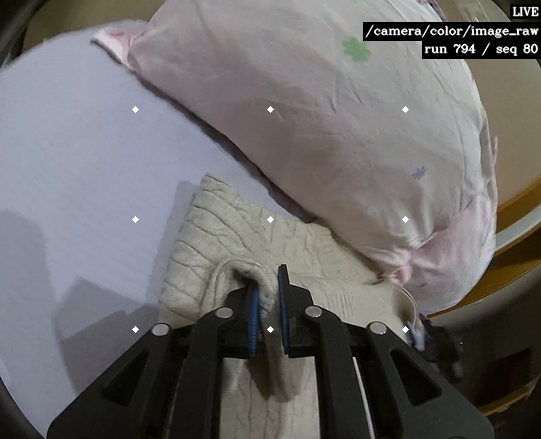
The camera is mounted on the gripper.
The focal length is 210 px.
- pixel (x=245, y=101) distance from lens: 14.1 cm
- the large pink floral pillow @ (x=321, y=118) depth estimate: 14.2 cm
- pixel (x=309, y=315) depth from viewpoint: 7.6 cm
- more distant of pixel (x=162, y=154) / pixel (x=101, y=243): pixel (x=162, y=154)
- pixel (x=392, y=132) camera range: 14.8 cm
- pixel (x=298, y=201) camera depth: 21.5 cm
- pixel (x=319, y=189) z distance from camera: 19.5 cm
